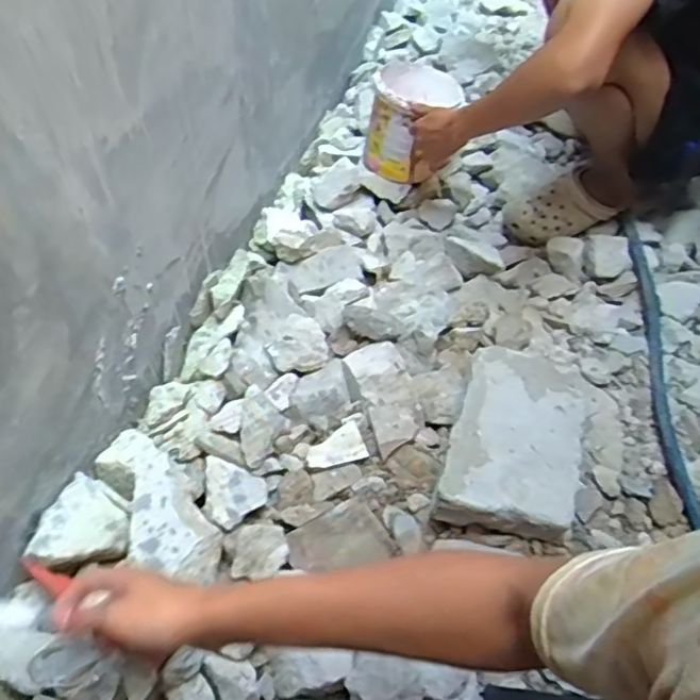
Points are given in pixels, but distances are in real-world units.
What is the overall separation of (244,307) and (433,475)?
0.40 m

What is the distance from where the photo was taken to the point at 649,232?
1.22 metres

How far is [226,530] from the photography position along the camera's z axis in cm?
80.8

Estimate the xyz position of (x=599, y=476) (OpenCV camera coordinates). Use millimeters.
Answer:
(335, 169, 903)

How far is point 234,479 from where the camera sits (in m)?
0.84

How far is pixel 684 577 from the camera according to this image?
0.30 meters

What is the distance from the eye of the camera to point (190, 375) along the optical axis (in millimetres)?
988

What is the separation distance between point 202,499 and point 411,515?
0.26m

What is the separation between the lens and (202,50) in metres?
0.89

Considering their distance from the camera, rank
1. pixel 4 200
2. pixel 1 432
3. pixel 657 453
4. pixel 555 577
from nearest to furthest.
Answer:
pixel 555 577 → pixel 4 200 → pixel 1 432 → pixel 657 453

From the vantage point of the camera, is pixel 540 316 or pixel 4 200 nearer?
pixel 4 200

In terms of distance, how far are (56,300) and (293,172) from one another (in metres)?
0.69

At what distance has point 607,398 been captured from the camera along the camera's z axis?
0.99 meters

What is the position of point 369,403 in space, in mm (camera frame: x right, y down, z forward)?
(28, 76, 952)

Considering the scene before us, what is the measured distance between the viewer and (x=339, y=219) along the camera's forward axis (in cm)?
123.8

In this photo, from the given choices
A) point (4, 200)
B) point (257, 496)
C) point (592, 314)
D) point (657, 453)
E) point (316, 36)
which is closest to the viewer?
point (4, 200)

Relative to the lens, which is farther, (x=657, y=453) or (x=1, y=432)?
(x=657, y=453)

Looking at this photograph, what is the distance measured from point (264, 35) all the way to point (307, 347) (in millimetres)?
499

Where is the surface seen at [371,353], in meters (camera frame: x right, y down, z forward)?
(0.034, 0.006, 1.036)

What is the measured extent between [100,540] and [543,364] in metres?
0.61

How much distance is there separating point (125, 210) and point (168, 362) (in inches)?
10.33

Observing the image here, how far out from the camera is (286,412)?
3.099 ft

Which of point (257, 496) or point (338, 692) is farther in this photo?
point (257, 496)
